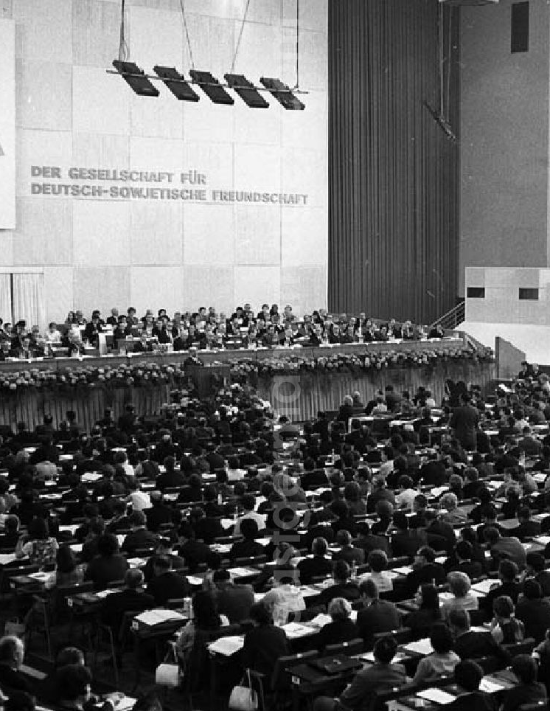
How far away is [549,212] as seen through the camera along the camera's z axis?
35.1m

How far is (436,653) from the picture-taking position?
845 centimetres

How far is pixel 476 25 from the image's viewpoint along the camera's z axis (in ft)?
120

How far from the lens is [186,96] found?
2204 centimetres

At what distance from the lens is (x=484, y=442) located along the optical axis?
17.4 meters

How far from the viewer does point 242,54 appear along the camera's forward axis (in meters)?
30.4

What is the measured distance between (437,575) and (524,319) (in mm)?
23486

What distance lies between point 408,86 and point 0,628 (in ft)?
88.2

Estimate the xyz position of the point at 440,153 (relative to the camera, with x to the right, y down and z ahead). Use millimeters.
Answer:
(4625, -5655, 36909)

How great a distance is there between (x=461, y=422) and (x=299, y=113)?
596 inches

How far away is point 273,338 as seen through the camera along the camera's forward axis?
25.2 metres

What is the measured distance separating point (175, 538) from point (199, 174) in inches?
732

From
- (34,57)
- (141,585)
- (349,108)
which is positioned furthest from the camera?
(349,108)

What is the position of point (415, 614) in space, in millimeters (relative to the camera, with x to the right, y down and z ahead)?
(1001, 1847, 9424)

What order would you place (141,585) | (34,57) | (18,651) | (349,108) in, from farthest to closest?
(349,108) → (34,57) → (141,585) → (18,651)

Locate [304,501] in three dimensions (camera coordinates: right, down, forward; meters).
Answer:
(0.31, 1.53, 13.88)

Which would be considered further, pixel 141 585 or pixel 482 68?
pixel 482 68

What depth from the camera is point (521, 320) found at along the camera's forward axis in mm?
33590

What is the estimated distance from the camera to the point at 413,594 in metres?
10.9

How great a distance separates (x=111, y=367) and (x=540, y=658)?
13918 mm

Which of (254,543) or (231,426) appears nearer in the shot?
(254,543)

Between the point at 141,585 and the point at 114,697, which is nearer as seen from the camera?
the point at 114,697

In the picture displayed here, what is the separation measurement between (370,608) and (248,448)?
315 inches
